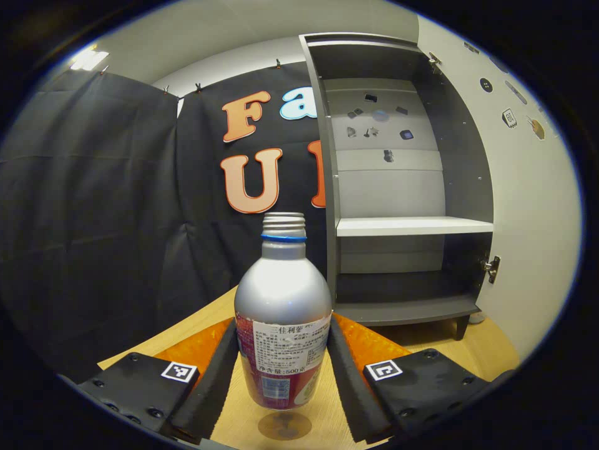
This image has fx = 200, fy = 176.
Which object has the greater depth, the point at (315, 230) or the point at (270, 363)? the point at (315, 230)
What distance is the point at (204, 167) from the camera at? 88.2 centimetres
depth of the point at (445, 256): 49.9 centimetres
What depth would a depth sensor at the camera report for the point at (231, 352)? 9.6 centimetres
